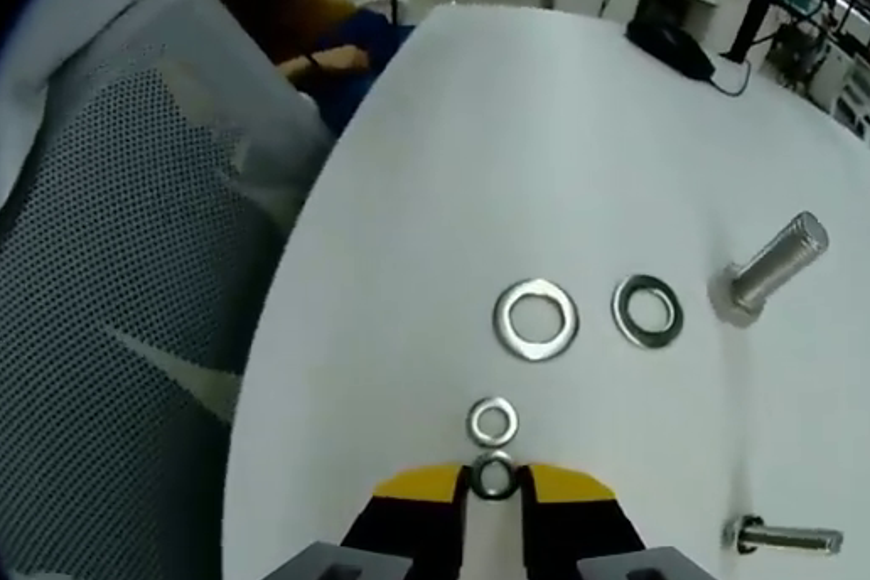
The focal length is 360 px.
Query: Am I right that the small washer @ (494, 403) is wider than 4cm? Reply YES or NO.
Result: NO
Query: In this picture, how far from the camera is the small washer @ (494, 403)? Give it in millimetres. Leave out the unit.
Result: 134
